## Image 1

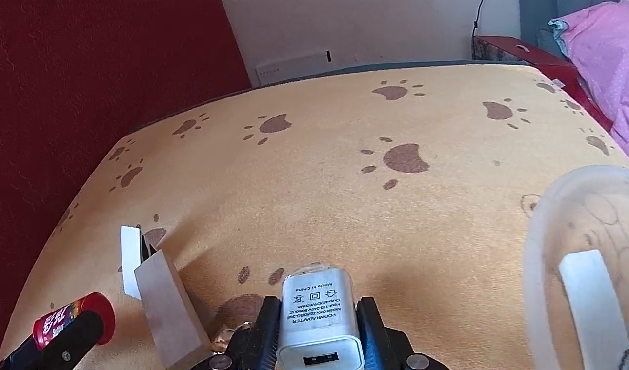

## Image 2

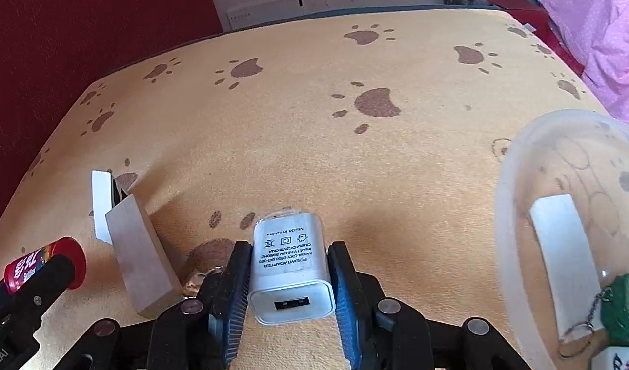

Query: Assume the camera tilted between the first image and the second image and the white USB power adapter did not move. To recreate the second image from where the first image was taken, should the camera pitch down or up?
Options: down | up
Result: down
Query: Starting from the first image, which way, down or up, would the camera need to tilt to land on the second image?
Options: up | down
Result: down
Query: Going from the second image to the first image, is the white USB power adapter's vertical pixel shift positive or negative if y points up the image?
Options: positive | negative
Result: negative
